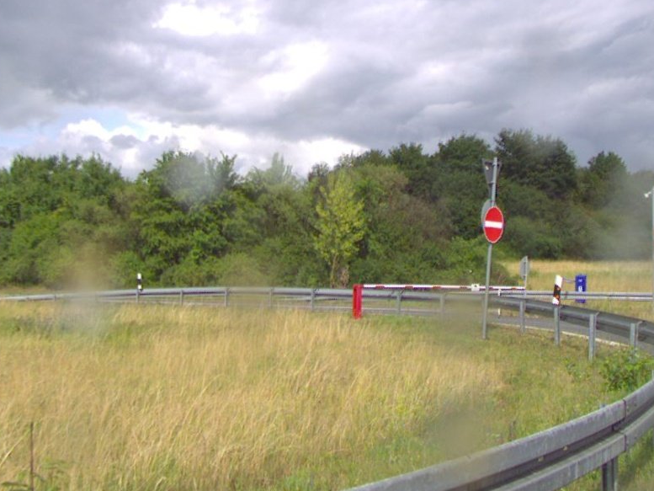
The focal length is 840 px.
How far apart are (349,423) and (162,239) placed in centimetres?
4299

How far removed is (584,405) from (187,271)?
4073 cm

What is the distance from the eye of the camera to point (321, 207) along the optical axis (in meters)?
46.8

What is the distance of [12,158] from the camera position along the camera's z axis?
2711 inches

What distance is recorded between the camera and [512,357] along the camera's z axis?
15133mm

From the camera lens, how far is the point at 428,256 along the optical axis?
5007 cm

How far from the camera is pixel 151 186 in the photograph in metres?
53.1

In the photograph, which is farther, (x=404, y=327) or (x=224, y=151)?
(x=224, y=151)

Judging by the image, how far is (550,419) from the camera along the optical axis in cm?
934

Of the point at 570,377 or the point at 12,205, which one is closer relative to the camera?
the point at 570,377

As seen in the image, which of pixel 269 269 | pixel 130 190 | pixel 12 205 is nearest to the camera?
pixel 269 269

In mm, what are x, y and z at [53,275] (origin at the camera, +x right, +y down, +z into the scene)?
(-17088, 1787, 51366)

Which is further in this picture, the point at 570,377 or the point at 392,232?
the point at 392,232

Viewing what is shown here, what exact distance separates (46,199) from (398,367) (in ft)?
167

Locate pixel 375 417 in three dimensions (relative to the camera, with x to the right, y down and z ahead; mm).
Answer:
(530, 1822, 9178)

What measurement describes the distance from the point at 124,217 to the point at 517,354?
144 feet

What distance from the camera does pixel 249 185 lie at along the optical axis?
52285 mm

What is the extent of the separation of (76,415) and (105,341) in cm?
1257

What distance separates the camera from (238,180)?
52.6 meters

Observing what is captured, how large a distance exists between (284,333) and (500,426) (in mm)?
11109

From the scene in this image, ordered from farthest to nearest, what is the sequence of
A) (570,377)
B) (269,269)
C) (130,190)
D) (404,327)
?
(130,190) > (269,269) > (404,327) > (570,377)

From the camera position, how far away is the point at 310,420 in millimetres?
8832

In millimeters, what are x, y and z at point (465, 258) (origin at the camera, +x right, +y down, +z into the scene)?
(8138, 788, 49932)
